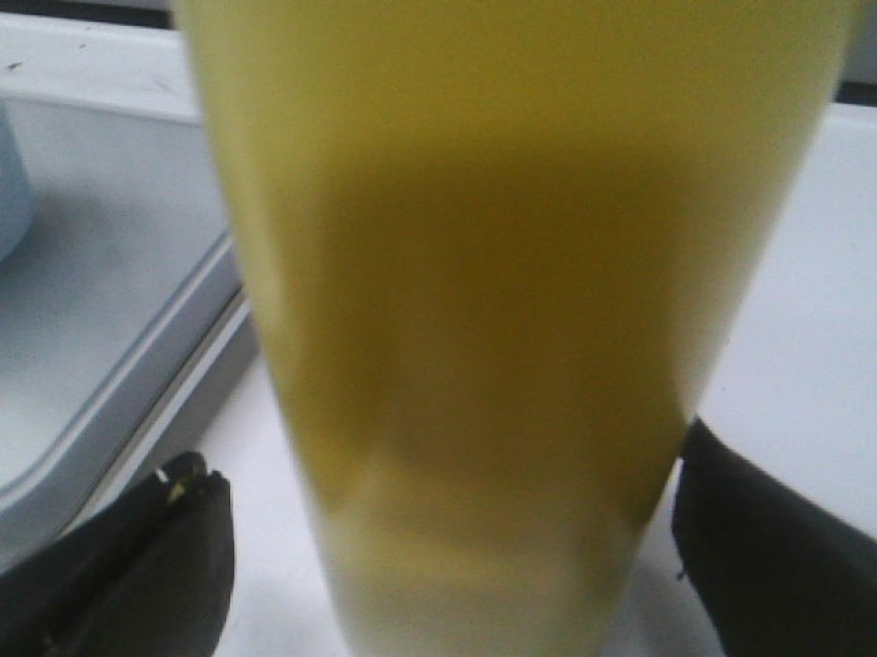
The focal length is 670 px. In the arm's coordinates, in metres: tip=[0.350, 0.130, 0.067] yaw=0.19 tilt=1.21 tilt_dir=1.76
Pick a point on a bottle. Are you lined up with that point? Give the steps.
Bottle: pixel (481, 274)
Spot straight below the gripper: (455, 637)
Error right in the image ≈ 0.003 m
Error up in the image ≈ -0.015 m (measured in the arm's xy plane; from this camera angle, the point appears above the landing spot)
Image right, in the arm's axes = (cos(yaw), sin(yaw)) = (cos(0.19), sin(0.19)) = (0.982, 0.189)
Image up, in the arm's axes = (-sin(yaw), cos(yaw)) = (-0.189, 0.982)
Move = error right · image right + error up · image up = 0.003 · (0.982, 0.189) + (-0.015) · (-0.189, 0.982) = (0.006, -0.014) m
Goal = tip + move = (0.350, 0.130) + (0.006, -0.014) = (0.356, 0.116) m
Length of the move = √(0.006² + (-0.014)²) = 0.015 m
Lined up (within 0.02 m)? 0.015 < 0.02, so yes
